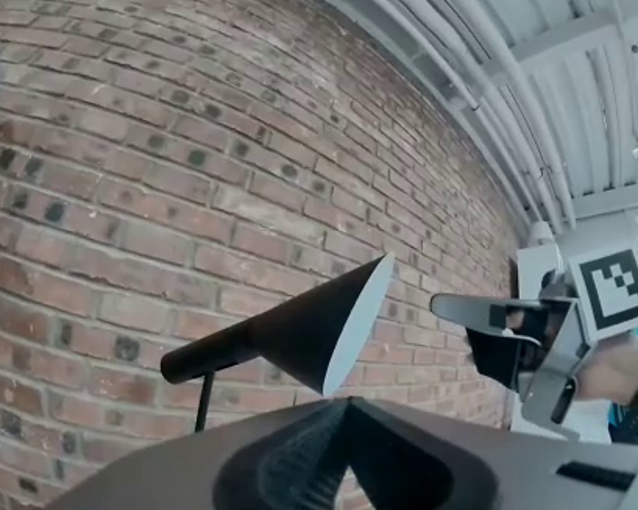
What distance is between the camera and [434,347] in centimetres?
67.5

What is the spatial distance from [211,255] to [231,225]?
0.219ft

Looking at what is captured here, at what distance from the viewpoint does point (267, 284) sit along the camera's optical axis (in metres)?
0.443

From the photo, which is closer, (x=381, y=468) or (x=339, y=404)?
(x=381, y=468)

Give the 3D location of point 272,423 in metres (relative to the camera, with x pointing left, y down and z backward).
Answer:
(0.019, 0.063, -0.076)

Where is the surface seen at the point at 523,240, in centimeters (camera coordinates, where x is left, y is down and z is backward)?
(-172.4, -16.9, -159.3)

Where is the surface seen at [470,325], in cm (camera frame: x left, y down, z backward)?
(-13.0, 5.9, -17.3)

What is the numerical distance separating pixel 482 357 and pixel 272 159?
51.2cm

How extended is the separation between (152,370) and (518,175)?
82.63 inches

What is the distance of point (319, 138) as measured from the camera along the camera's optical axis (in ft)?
1.904

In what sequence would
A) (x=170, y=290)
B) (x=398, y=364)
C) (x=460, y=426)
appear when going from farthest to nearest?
(x=398, y=364)
(x=170, y=290)
(x=460, y=426)

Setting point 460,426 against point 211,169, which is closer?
point 460,426

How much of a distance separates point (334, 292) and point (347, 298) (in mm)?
17

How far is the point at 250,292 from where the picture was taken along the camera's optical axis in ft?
1.387

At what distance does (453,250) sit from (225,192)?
0.813 m

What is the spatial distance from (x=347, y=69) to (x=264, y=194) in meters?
0.594

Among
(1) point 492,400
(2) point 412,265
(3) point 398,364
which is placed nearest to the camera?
(3) point 398,364

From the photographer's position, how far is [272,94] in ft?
1.741

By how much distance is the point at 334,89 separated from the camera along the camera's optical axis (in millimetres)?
651

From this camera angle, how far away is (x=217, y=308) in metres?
0.388

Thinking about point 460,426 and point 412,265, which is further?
point 412,265

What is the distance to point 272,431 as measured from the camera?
69mm

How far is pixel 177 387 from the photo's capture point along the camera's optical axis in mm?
321
